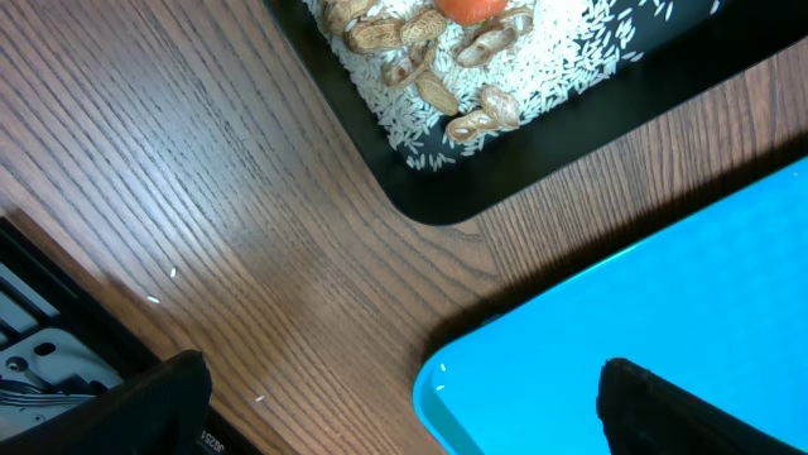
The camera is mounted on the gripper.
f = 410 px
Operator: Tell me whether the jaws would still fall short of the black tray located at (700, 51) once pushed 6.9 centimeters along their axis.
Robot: Yes.
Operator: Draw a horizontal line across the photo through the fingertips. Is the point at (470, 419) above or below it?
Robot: Below.
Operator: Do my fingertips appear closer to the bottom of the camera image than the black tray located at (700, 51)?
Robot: Yes.
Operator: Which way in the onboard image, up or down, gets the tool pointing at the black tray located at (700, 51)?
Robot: Up.
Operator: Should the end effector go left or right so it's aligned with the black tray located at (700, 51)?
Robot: Right.
